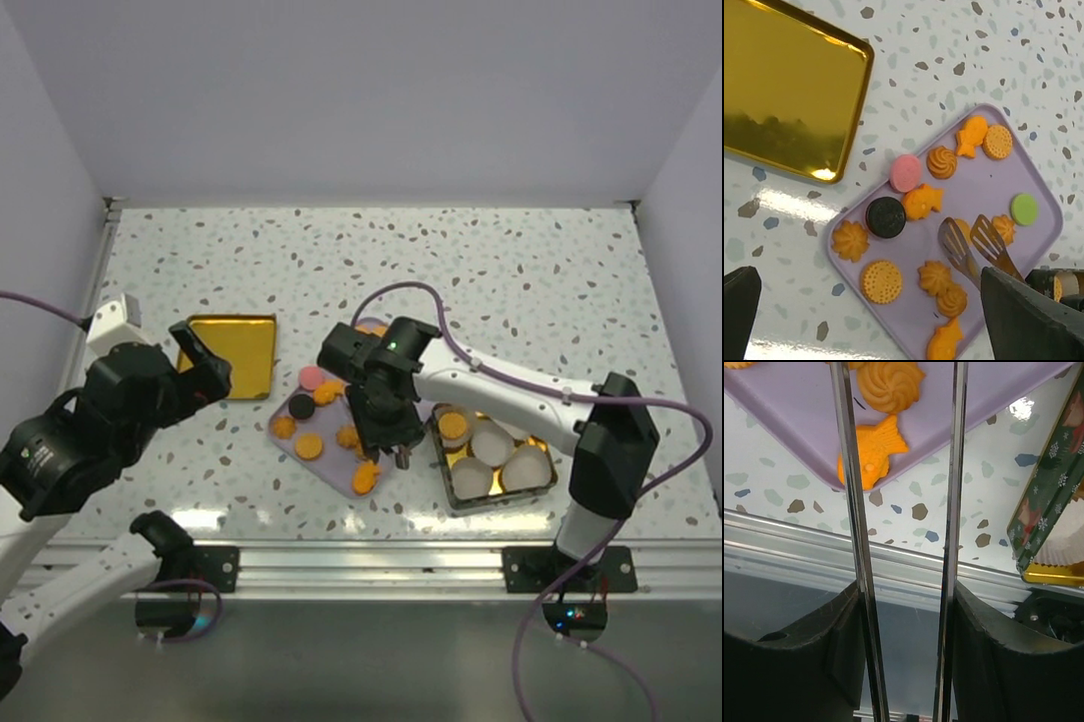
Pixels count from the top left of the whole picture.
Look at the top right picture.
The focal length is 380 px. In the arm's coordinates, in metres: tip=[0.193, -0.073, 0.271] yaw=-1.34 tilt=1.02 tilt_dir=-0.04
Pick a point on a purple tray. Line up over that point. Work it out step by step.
Purple tray: at (908, 255)
Where the gripper would land: (773, 266)
Gap right in the image ~ 0.152 m
Gap up in the image ~ 0.012 m
Image right, in the arm's axes = (cos(yaw), sin(yaw)) = (cos(-1.34), sin(-1.34)) = (0.229, -0.973)
Image up, in the arm's axes = (-sin(yaw), cos(yaw)) = (0.973, 0.229)
Move = gap right * image right + gap up * image up = 0.152 * (0.229, -0.973) + 0.012 * (0.973, 0.229) = (0.046, -0.145) m
New position = tip + move = (0.193, -0.073) + (0.046, -0.145) = (0.239, -0.218) m
Distance to move = sqrt(0.046**2 + (-0.145)**2) = 0.152 m
Already lined up (within 0.02 m)? 0.152 >= 0.02, so no
